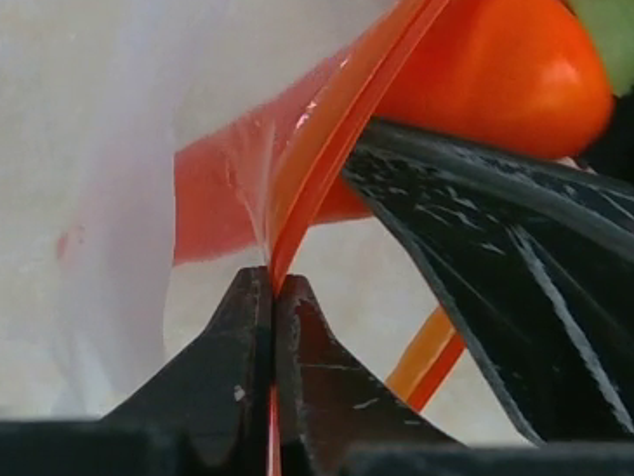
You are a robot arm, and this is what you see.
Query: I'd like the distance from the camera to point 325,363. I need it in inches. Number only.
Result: 3.9
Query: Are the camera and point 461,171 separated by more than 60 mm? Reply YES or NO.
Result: YES
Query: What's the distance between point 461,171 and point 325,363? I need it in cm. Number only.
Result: 4.7
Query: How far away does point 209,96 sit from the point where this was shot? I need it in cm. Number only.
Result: 32.1
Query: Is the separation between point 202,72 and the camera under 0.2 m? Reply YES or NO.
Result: NO
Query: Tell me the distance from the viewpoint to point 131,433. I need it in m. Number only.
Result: 0.034
